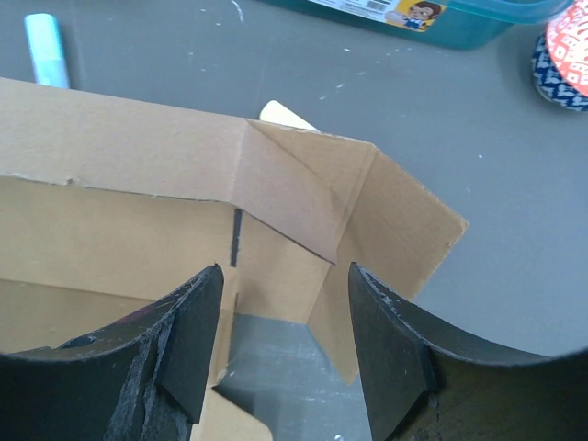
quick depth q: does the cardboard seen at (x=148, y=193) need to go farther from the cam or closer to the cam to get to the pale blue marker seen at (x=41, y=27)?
Farther.

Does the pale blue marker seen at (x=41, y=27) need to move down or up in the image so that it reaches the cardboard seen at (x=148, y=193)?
Down.

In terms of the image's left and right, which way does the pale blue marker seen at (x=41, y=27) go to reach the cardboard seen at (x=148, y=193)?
Right.

